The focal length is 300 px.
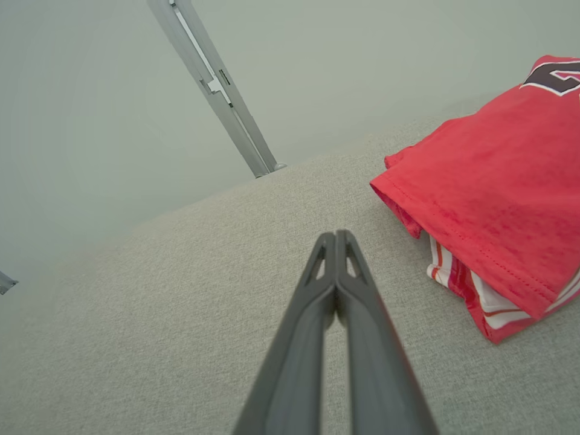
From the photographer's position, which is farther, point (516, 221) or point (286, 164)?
point (286, 164)

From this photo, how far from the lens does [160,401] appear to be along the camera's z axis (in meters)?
0.250

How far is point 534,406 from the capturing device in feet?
0.460

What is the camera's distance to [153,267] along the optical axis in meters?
0.405

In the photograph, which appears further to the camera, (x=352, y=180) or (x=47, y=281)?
(x=47, y=281)

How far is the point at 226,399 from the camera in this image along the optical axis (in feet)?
0.741

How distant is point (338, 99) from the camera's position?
71.9cm

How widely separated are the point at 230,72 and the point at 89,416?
663 millimetres

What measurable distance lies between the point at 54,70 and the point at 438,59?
873 mm

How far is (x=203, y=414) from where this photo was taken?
225 millimetres

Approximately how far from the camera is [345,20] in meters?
0.620

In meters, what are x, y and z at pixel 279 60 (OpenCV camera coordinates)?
(-0.023, -0.356, 0.676)

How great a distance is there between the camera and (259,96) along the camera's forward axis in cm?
72.7

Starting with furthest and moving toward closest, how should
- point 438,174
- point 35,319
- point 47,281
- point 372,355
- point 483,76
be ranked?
point 483,76 > point 47,281 > point 35,319 > point 438,174 > point 372,355

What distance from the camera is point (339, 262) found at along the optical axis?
3.46 inches

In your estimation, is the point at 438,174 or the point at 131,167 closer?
the point at 438,174

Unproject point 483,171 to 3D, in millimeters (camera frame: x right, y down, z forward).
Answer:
(129, -31, 186)

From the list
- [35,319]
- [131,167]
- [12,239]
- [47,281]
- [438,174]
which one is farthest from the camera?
[12,239]

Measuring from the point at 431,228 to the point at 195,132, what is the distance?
2.321 feet

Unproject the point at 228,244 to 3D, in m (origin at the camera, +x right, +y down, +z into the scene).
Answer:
(-0.072, 0.033, 0.366)

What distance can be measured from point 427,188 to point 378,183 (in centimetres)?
4.7

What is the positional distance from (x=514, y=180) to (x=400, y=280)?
0.348 feet

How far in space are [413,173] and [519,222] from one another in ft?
0.301
